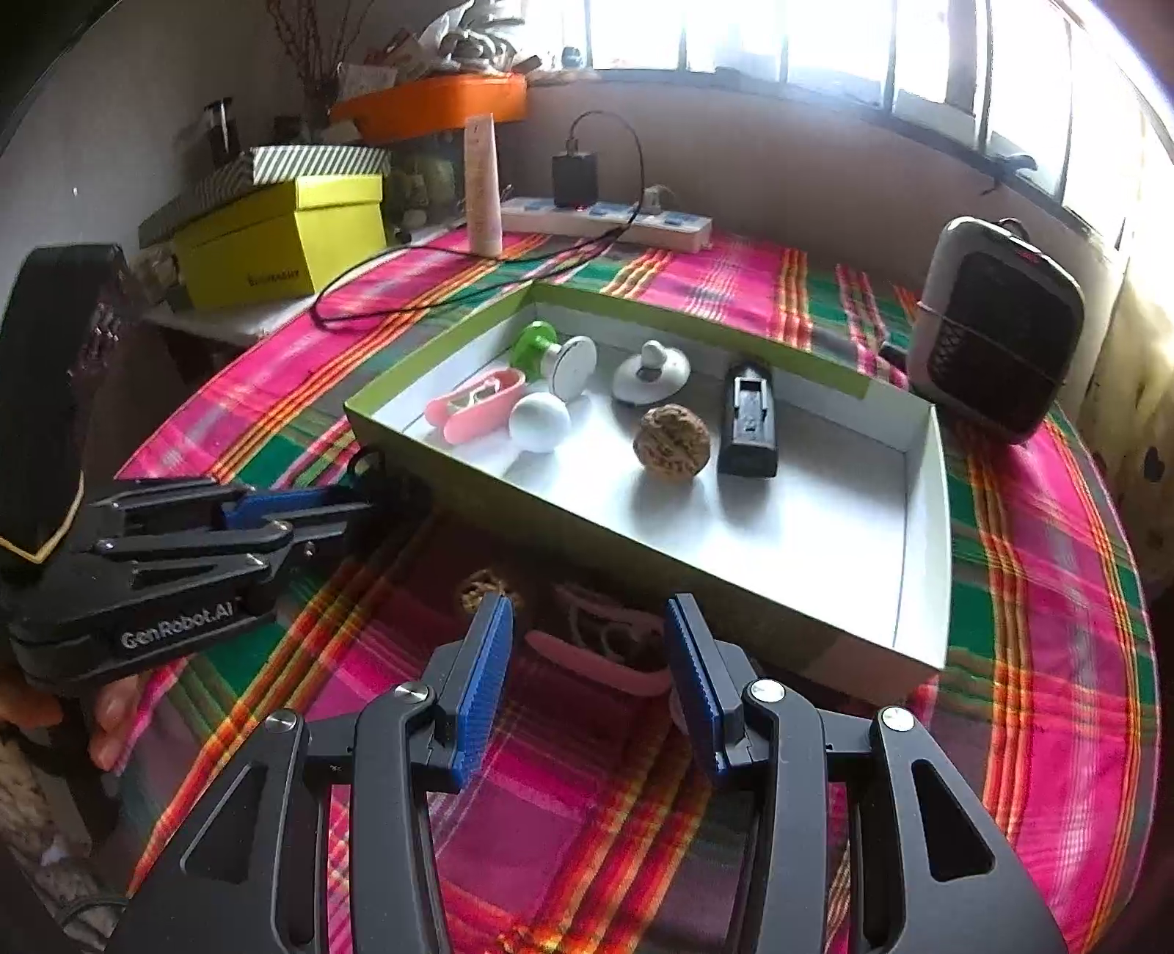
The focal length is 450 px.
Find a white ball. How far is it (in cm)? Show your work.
Pixel: (540, 419)
Edge pixels: (517, 444), (561, 400)
Span in the image = √((561 − 517)² + (444 − 400)²) = 62 px
Real span ≈ 2.7 cm
Depth = focal length × real span ÷ span in the image = 450 × 2.7 ÷ 62 = 19.6 cm
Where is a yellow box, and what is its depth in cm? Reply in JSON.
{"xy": [283, 240], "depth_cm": 32.5}
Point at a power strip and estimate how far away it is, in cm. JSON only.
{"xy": [670, 230], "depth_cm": 38.2}
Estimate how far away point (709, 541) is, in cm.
16.8
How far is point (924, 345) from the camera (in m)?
0.216
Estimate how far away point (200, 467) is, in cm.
20.6
